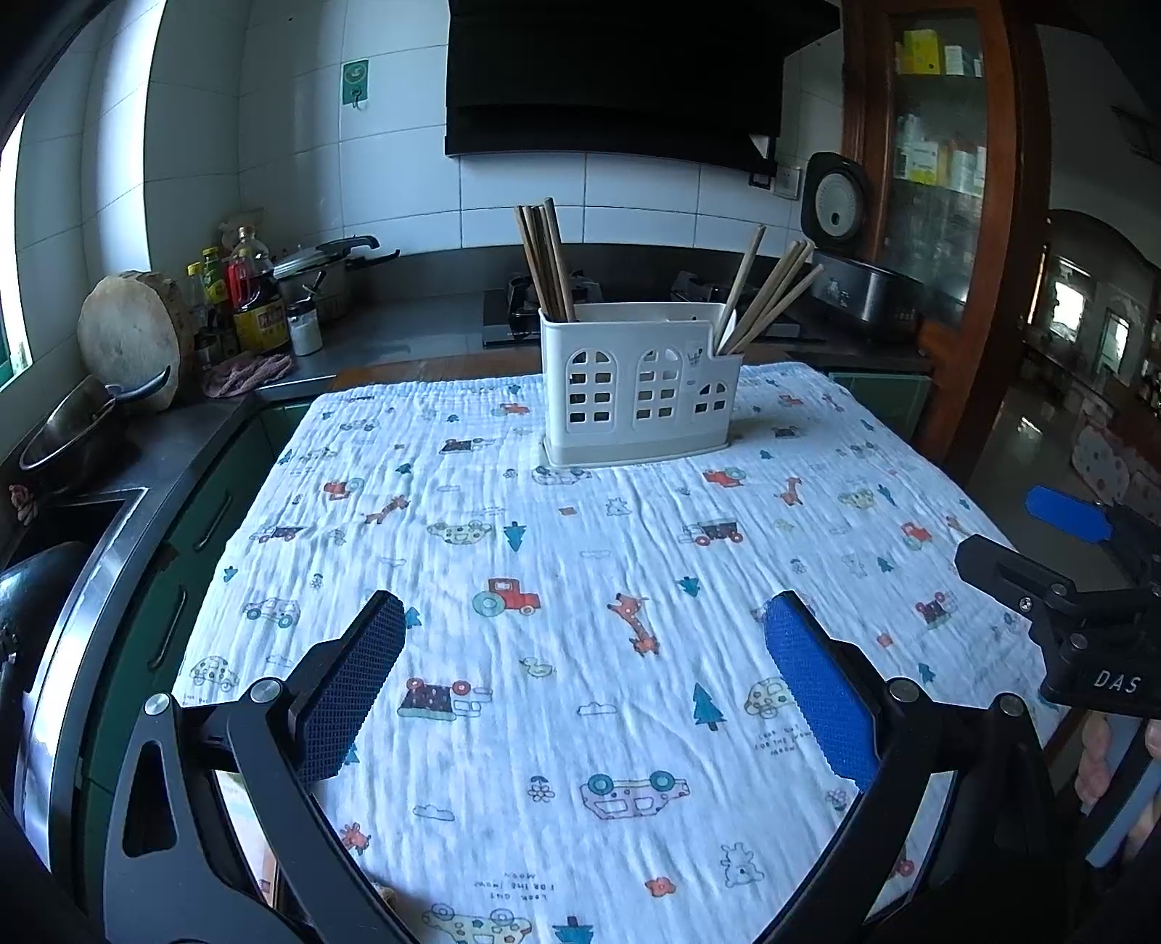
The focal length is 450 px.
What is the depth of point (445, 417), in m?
0.51
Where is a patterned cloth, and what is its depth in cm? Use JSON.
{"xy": [586, 751], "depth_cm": 20.8}
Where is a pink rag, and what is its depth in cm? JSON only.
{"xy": [244, 372], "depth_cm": 61.4}
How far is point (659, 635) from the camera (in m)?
0.28
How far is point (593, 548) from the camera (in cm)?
33.8
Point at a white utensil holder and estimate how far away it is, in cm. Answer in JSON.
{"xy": [635, 385], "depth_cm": 39.0}
